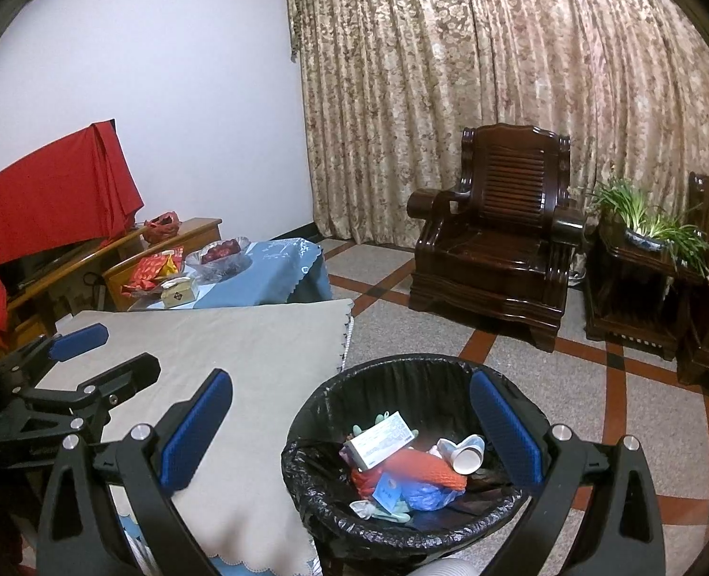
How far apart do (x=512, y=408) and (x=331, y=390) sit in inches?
14.98

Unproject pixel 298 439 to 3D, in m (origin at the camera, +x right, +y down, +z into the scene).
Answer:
(-0.072, 0.196, 0.335)

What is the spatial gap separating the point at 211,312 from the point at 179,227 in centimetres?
126.4

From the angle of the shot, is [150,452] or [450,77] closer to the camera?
[150,452]

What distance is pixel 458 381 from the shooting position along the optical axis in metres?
0.445

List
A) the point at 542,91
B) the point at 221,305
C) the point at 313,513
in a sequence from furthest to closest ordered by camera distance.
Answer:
1. the point at 542,91
2. the point at 221,305
3. the point at 313,513

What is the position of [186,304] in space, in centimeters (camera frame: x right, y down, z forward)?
(-53.5, 5.0, 81.8)

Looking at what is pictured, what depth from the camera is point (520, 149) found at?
1.373 m

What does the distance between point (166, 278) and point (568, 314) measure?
6.173ft

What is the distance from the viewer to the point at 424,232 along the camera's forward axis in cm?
141.4

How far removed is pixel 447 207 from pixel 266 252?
0.893m

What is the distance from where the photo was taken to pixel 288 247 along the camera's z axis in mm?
1169

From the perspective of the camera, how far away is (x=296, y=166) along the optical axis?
8.245ft

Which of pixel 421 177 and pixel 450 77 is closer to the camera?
pixel 450 77

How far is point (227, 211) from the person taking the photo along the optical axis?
81.71 inches

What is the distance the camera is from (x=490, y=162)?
1.510 metres

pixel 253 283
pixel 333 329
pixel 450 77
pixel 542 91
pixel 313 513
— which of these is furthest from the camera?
pixel 450 77

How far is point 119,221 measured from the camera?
1.131 metres

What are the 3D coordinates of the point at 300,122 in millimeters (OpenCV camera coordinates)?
(-508, -1564, 2397)

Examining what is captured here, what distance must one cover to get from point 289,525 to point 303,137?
2.834m

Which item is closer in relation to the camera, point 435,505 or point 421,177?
point 435,505

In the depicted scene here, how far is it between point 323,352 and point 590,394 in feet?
3.487

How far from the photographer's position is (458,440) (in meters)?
0.433
